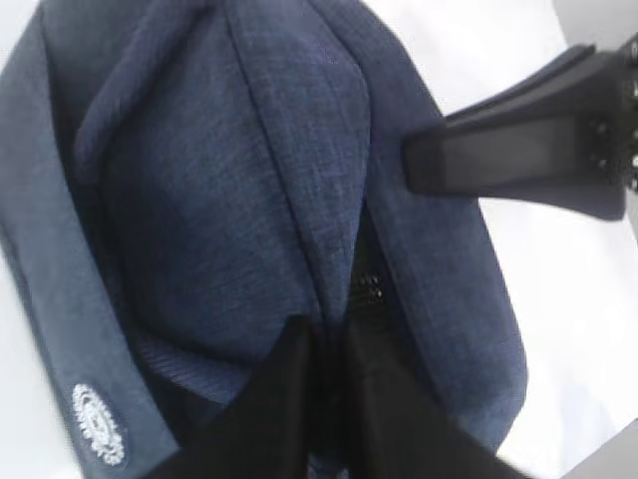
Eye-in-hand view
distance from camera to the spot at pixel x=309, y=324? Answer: about 11.2 cm
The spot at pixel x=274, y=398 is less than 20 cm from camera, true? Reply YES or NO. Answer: YES
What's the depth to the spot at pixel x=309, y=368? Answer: about 10.2 cm
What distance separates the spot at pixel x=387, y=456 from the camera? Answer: about 6.6 cm
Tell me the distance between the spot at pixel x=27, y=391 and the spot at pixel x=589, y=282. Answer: about 58.4 cm
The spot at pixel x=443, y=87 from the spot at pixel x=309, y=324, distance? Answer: about 48.0 cm
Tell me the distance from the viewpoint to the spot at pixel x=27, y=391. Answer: about 26.7 cm
